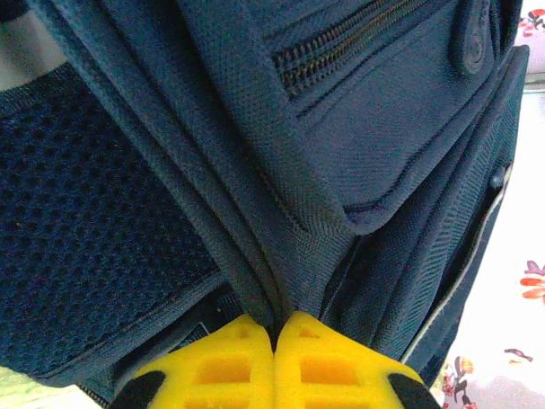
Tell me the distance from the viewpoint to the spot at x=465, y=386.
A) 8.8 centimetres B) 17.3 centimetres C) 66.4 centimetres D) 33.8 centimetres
C) 66.4 centimetres
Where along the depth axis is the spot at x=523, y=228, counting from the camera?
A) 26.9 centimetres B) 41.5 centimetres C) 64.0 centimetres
C) 64.0 centimetres
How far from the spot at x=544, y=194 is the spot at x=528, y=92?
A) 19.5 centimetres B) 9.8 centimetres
A) 19.5 centimetres
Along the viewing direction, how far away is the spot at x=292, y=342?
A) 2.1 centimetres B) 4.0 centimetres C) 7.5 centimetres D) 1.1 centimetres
C) 7.5 centimetres
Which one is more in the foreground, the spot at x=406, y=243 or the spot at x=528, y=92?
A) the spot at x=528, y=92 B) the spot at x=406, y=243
B) the spot at x=406, y=243
